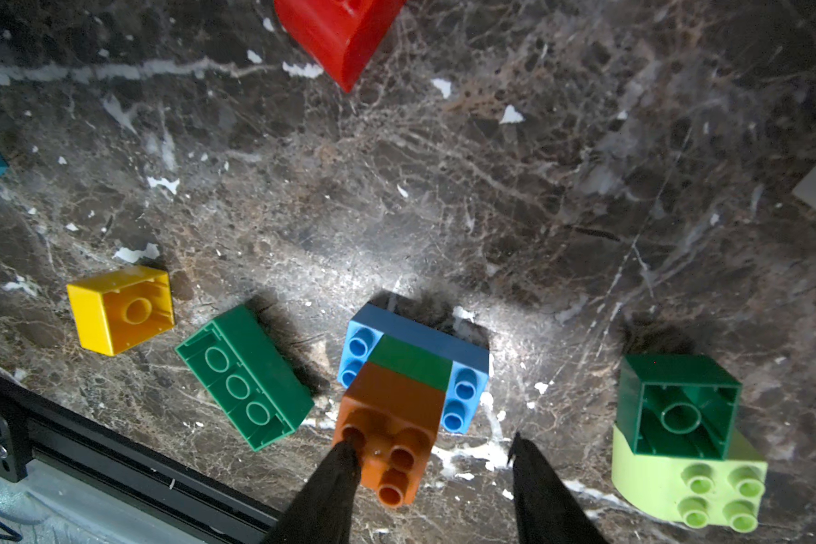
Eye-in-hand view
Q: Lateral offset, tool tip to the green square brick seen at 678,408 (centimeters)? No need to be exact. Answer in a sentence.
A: The left-right offset of the green square brick seen at 678,408 with respect to the end effector is 10 cm to the right.
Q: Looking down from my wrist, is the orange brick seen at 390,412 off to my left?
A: yes
